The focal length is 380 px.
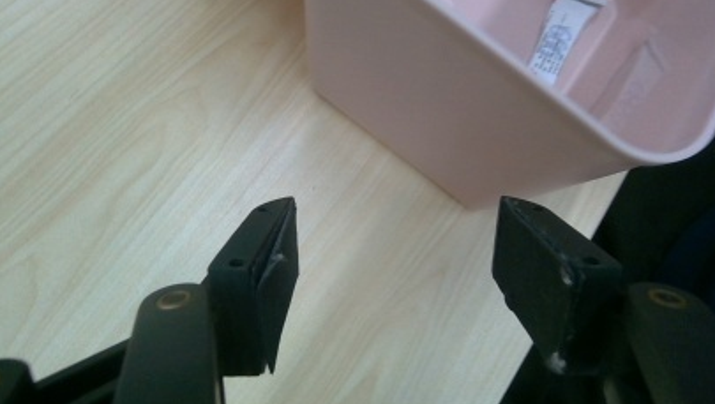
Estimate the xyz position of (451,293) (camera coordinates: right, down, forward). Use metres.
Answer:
(0.055, 0.054, 0.226)

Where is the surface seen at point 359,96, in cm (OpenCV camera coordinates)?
(0.1, -5.5, 19.9)

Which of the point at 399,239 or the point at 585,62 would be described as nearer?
the point at 399,239

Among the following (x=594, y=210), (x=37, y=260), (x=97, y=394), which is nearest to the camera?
(x=97, y=394)

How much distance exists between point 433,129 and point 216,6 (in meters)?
0.162

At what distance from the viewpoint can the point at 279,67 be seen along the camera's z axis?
0.236 metres

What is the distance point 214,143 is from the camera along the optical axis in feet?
0.734

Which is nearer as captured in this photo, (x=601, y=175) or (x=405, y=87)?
(x=601, y=175)

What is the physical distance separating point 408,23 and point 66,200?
0.201 metres

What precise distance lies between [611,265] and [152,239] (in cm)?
21.3

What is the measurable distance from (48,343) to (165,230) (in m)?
0.078

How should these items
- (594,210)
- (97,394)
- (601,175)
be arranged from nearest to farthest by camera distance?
(97,394), (601,175), (594,210)

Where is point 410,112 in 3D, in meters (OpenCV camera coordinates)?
(0.025, -0.042, 0.179)

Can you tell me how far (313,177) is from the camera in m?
0.228

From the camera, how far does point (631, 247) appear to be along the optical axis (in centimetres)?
32.6

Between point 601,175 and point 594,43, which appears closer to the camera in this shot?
point 601,175

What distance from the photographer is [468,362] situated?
0.727ft

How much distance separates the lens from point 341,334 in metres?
0.214

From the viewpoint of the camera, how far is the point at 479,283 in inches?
9.02

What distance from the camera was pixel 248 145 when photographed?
0.226 meters

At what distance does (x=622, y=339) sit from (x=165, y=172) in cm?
22.0

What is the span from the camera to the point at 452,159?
0.192 meters

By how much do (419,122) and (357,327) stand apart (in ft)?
0.385
